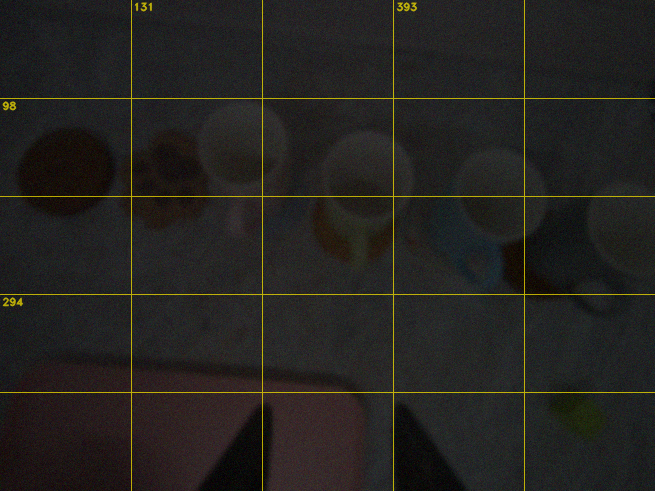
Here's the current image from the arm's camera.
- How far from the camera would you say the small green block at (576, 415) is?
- It's roughly 12 in from the lens.
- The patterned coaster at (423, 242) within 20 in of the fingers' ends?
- Yep.
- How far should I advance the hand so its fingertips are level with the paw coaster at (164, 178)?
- Around 12 in forward.
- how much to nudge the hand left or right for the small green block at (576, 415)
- 10 in to the right to line up with the small green block at (576, 415).
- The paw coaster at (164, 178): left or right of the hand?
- left
